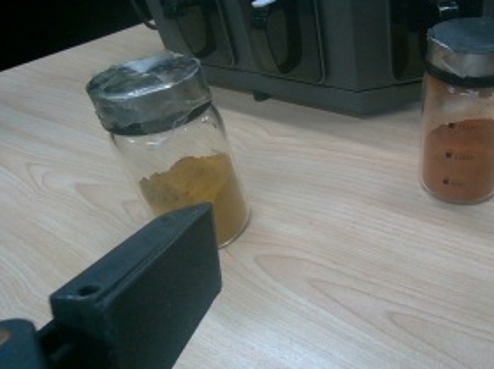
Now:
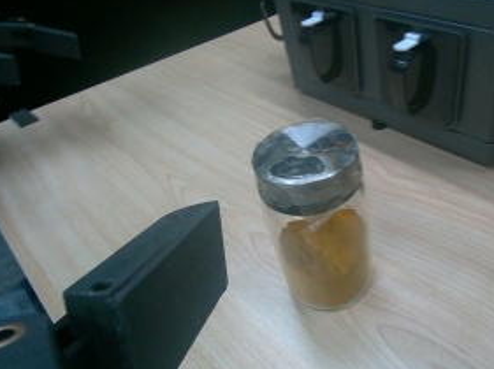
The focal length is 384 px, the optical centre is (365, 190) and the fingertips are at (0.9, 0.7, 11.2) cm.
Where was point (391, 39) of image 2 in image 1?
[250, 1]
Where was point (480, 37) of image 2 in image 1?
out of view
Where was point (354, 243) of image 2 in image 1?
[220, 178]
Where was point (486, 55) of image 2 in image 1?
[336, 3]
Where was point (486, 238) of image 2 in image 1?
[362, 171]
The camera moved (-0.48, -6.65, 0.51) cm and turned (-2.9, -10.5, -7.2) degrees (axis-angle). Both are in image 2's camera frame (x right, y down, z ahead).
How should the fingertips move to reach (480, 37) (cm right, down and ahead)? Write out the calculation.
In image 1: out of view, so can't triangulate
Depth by eye ≈ 25.9 cm
Right of the camera = (x − centre x) × depth ÷ focal length = (480 − 365) × 25.9 ÷ 384 = 7.8 cm
Down from the camera = (y − centre y) × depth ÷ focal length = (37 − 190) × 25.9 ÷ 384 = -10.3 cm
From the fingertips = (right, down, depth) − fingertips = (7.8, -10.3, 25.9) − (0.9, 0.7, 11.2) = (6.9, -11.0, 14.7) cm
Would the fingertips close on that exact spot? no
